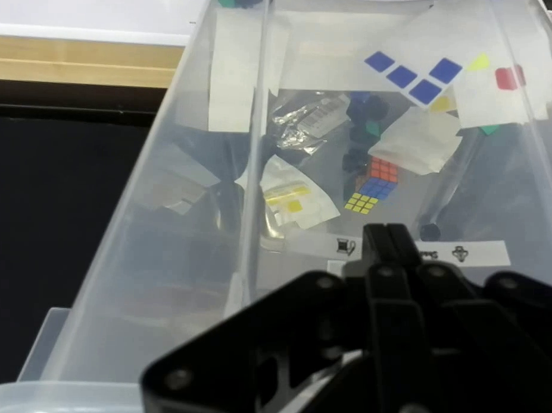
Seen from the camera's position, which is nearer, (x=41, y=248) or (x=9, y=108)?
(x=41, y=248)

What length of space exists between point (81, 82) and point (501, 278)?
422 mm

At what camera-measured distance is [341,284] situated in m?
0.119

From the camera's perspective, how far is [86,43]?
439 millimetres

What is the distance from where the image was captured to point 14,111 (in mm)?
424

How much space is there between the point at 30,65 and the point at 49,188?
0.131 m

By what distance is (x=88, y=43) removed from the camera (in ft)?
1.441

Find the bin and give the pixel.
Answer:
(145, 278)

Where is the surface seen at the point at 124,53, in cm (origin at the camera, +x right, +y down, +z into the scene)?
(-14.5, -14.8, 43.5)

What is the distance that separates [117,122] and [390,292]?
1.223 ft

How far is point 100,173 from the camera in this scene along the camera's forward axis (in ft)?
1.288

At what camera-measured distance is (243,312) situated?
0.107 m

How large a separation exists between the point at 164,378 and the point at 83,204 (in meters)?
0.323

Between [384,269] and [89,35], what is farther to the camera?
[89,35]

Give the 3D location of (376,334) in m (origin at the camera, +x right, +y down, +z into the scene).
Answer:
(0.021, 0.027, 0.091)

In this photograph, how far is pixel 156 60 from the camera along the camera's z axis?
43.2cm

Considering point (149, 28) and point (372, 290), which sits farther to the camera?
point (149, 28)

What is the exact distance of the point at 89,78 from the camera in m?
0.430
